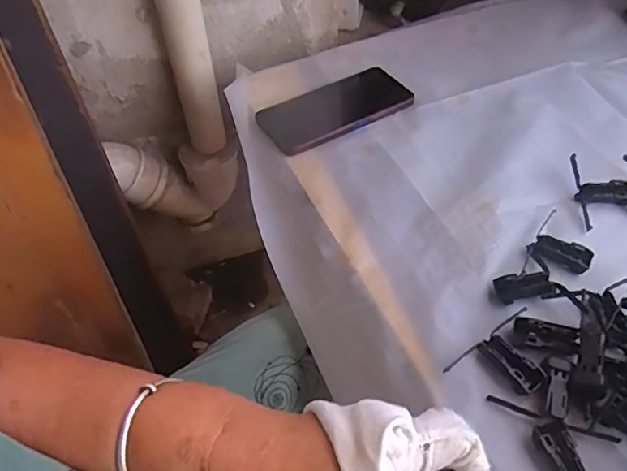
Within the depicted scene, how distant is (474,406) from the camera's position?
1.142ft

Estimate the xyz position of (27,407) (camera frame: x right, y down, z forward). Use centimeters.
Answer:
(-14.1, 8.5, 27.1)

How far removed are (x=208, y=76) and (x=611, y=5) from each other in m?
0.552

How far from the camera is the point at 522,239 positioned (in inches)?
17.27

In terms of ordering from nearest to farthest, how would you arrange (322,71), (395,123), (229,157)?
(395,123) → (322,71) → (229,157)

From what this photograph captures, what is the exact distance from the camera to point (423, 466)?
23.4 centimetres

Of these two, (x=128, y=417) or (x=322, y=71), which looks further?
(x=322, y=71)

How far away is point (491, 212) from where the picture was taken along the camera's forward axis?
453mm

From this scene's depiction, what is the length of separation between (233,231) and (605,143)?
64.6 centimetres

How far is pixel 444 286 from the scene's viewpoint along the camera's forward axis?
0.408 meters

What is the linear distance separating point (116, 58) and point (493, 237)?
51.1 cm

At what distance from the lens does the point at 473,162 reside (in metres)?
0.507

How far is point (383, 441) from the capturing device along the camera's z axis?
21.8 centimetres

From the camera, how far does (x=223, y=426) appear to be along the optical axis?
0.253 meters

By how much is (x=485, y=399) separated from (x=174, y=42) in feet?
1.733

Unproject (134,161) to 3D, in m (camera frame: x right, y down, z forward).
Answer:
(-0.240, -0.100, 0.730)

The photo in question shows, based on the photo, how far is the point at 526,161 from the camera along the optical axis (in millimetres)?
497

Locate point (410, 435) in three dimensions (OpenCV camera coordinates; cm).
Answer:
(4.3, 8.8, 23.0)

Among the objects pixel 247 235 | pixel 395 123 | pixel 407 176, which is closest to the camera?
pixel 407 176

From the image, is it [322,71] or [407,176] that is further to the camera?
[322,71]

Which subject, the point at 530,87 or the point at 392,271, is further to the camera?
the point at 530,87

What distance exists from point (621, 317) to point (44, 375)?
14.91 inches

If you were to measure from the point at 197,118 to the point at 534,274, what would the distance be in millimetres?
502
